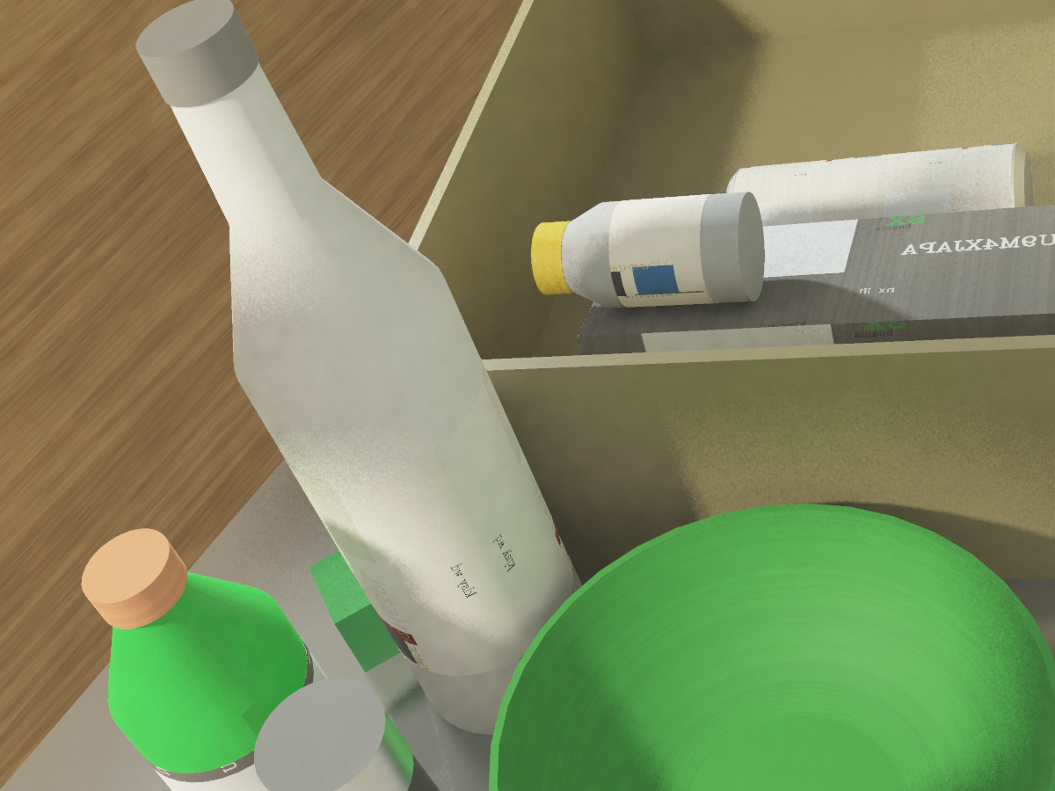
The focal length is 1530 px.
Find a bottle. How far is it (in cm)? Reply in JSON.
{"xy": [656, 251], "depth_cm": 59.7}
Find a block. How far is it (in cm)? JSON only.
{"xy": [352, 612], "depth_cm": 62.4}
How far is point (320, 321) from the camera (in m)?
0.470
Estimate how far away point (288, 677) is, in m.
0.505
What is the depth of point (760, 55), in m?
0.885
